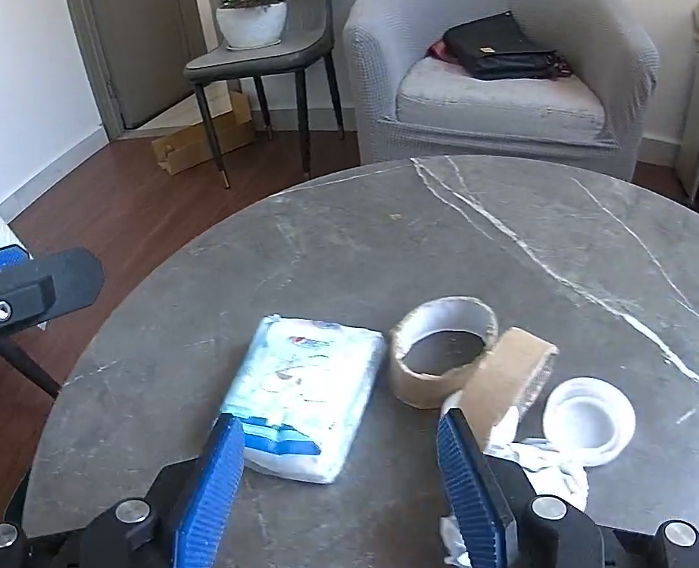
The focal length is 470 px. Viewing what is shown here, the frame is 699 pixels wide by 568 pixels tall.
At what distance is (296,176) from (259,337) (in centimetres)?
134.9

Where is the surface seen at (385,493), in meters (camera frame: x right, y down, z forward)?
(0.014, 0.082, 0.168)

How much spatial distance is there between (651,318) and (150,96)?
2.64 m

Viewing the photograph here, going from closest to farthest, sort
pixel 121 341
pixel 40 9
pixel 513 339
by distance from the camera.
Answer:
pixel 513 339, pixel 121 341, pixel 40 9

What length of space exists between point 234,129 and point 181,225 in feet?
1.79

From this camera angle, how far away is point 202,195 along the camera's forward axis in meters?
1.49

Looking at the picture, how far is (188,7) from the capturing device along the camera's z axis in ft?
7.58

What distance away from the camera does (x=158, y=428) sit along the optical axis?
20.0 centimetres

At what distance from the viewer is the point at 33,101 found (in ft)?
5.36

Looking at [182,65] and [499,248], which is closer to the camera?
[499,248]

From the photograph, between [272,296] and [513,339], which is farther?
[272,296]

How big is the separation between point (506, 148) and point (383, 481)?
0.95 m

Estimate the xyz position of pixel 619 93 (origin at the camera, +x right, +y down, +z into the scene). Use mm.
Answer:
(583, -415, 823)

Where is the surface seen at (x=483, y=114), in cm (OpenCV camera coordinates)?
(29.3, -37.0, 94.1)

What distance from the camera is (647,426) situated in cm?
17.2

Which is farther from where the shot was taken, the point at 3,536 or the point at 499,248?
the point at 499,248

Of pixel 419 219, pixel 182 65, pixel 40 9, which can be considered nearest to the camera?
pixel 419 219

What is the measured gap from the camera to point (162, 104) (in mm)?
2370

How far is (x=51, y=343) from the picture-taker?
1.01 metres

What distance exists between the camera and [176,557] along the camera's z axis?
6.7cm

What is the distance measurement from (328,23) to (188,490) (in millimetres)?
1534

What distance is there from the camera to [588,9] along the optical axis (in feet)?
2.99

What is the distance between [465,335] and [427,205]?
4.91 inches
